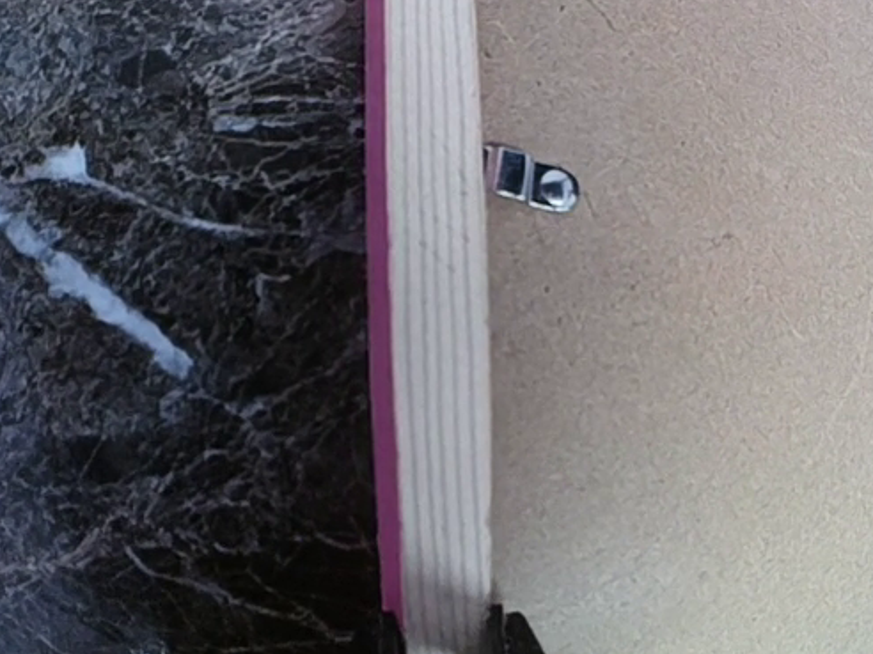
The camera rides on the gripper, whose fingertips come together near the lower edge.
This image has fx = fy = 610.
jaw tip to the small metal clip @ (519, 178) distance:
3.1 inches
